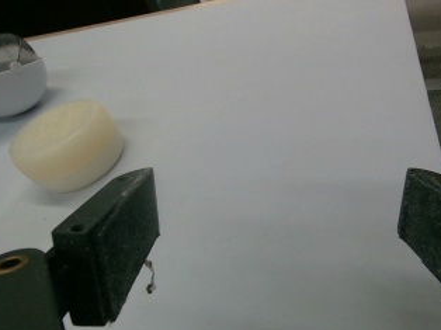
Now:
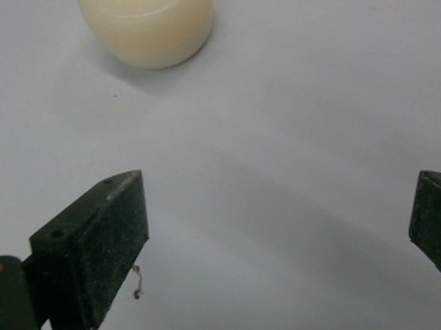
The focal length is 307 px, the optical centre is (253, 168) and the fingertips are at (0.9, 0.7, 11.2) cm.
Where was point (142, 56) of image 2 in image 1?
[65, 176]
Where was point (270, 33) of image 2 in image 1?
[169, 136]
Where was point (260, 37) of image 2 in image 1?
[162, 141]
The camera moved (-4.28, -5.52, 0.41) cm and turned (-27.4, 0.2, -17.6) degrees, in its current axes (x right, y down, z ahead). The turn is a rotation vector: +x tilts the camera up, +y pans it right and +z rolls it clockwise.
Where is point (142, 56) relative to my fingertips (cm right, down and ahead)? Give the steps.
Same point in image 1: (65, 176)
Lens distortion: small
Corrected for the turn = (65, 176) rotated by (27.4, -0.2, 17.6) degrees = (65, -51)
Disparity in y = -51 - 56 = -107 px
Pixels from centre = -51 - 168 = -219 px
Depth = (focal length * move down - pixels from centre * move ahead) / disparity = (307 * (-5.52) - (-219) * 0.41) / (-107) = (-1694.64 - (-89.79)) / (-107) = -1604.85 / (-107) = 15.0 cm
Right of the camera = (x - centre x) * depth / focal length = (142 - 253) * 15.0 / 307 = -5.4 cm
Down from the camera = (y - centre y) * depth / focal length = (56 - 168) * 15.0 / 307 = -5.5 cm
From the fingertips = (right, down, depth) - fingertips = (-5.4, -5.5, 15.0) - (0.9, 0.7, 11.2) = (-6.3, -6.2, 3.8) cm
Between the fingers? no
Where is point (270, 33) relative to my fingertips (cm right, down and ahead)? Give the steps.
Same point in image 1: (169, 136)
Lens distortion: small
Corrected for the turn = (169, 136) rotated by (27.4, -0.2, 17.6) degrees = (192, -64)
Disparity in y = -64 - 33 = -97 px
Pixels from centre = -64 - 168 = -232 px
Depth = (focal length * move down - pixels from centre * move ahead) / disparity = (307 * (-5.52) - (-232) * 0.41) / (-97) = (-1694.64 - (-95.12)) / (-97) = -1599.52 / (-97) = 16.5 cm
Right of the camera = (x - centre x) * depth / focal length = (270 - 253) * 16.5 / 307 = 0.9 cm
Down from the camera = (y - centre y) * depth / focal length = (33 - 168) * 16.5 / 307 = -7.3 cm
From the fingertips = (right, down, depth) - fingertips = (0.9, -7.3, 16.5) - (0.9, 0.7, 11.2) = (0.0, -8.0, 5.3) cm
Between the fingers? no
